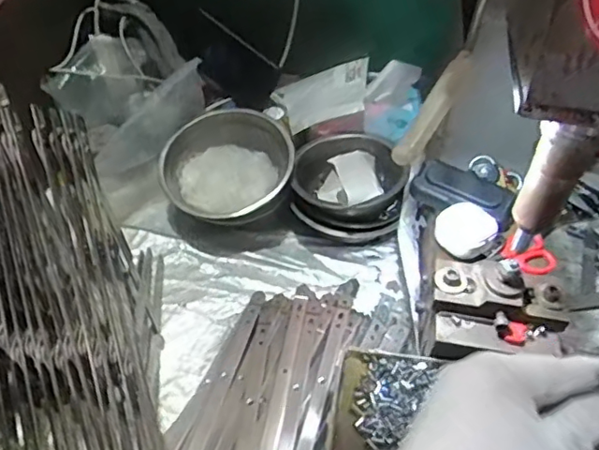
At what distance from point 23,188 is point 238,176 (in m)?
0.288

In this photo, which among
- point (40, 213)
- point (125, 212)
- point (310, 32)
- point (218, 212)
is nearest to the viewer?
point (40, 213)

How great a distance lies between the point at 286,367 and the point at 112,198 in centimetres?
34.8

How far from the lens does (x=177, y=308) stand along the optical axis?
0.643m

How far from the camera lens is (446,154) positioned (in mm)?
670

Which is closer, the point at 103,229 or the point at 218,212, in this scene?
the point at 103,229

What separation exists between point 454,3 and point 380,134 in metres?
0.182

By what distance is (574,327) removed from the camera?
0.662 m

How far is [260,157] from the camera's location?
753mm

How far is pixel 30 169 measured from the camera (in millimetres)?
479

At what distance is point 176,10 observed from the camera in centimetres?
78.5

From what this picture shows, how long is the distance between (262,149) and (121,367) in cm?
36.5

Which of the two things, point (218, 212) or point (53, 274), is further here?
point (218, 212)

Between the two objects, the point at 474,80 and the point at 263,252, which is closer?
the point at 474,80

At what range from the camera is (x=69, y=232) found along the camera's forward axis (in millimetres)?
477

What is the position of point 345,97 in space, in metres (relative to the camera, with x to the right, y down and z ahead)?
(0.061, -0.168, 0.754)

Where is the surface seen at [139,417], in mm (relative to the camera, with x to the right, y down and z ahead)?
(-136, 164, 490)

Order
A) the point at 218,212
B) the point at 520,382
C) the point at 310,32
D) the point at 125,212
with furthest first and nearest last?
the point at 310,32
the point at 125,212
the point at 218,212
the point at 520,382

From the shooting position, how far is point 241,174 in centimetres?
72.5

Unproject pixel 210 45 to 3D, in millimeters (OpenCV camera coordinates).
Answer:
(-125, -251, 804)

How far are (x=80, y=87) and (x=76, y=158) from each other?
0.909 feet

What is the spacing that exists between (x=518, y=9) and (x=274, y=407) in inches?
15.72

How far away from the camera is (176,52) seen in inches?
31.30
